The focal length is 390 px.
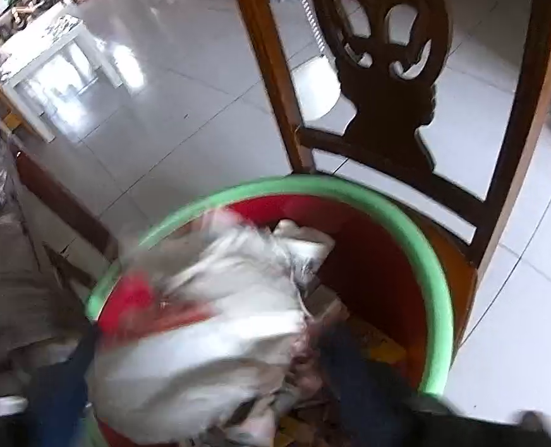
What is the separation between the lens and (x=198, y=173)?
132.6 centimetres

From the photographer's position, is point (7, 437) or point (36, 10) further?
point (36, 10)

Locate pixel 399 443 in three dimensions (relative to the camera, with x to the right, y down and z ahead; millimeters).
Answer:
(28, 46, 71)

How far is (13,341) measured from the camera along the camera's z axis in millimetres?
184

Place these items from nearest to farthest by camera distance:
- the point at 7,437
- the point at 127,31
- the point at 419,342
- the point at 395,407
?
the point at 7,437
the point at 395,407
the point at 419,342
the point at 127,31

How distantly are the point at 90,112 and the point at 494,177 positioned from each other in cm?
203.0

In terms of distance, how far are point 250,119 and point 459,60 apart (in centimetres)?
86.0

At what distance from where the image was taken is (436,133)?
1.127 meters

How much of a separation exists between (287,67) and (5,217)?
0.417m

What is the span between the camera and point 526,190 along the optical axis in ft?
3.058

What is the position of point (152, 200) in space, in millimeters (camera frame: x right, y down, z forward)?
(-429, -82, 1315)

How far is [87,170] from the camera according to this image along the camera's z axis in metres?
1.557

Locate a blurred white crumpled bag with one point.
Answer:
[213, 337]

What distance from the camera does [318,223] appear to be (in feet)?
0.961

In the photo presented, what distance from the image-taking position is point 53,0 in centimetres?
371.9

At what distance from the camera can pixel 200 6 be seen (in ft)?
7.488

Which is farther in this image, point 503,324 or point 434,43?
point 503,324

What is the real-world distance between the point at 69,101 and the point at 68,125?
0.304 meters
